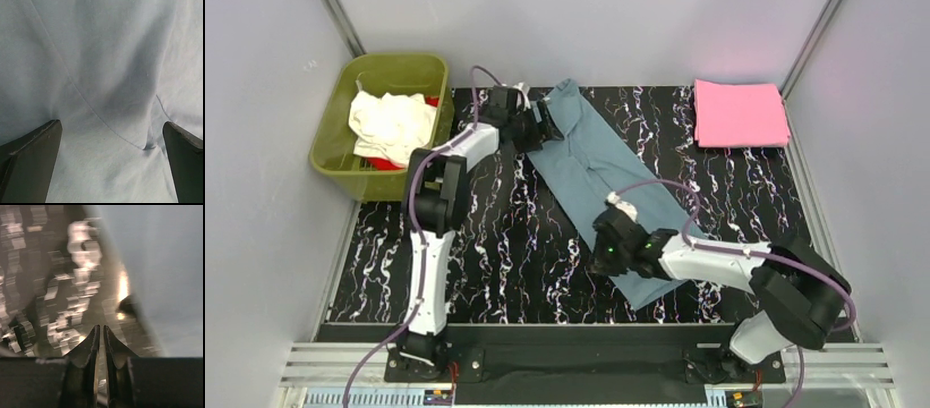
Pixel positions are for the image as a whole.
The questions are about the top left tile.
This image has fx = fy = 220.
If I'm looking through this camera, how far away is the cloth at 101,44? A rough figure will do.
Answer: 15 centimeters
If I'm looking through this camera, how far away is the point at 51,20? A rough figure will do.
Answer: 14 centimeters
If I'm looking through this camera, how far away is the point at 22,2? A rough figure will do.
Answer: 13 centimeters
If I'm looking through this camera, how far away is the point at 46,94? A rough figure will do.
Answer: 14 centimeters
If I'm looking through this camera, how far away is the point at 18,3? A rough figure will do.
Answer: 13 centimeters
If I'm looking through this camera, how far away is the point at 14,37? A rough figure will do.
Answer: 13 centimeters
